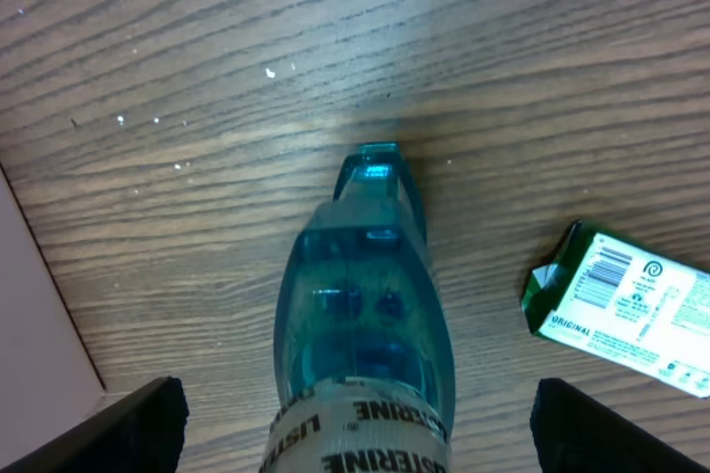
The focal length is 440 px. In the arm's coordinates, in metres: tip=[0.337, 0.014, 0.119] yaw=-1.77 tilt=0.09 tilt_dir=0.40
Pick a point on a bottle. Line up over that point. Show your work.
Bottle: at (361, 427)
Where the gripper would land: (367, 224)
Error right in the picture ≈ 0.003 m
Error up in the picture ≈ 0.017 m (measured parallel to the ground, though from here the point appears below the landing spot)
Picture right, in the arm's axes = (cos(yaw), sin(yaw)) = (cos(-1.77), sin(-1.77)) = (-0.198, -0.980)
Picture up, in the arm's axes = (-sin(yaw), cos(yaw)) = (0.980, -0.198)
Move = error right · picture right + error up · picture up = 0.003 · (-0.198, -0.980) + 0.017 · (0.980, -0.198) = (0.016, -0.006) m
New position = tip + move = (0.337, 0.014) + (0.016, -0.006) = (0.353, 0.008) m
Length of the move = √(0.016² + (-0.006)²) = 0.017 m
Lined up already (within 0.02 m)? 0.017 < 0.02, so yes
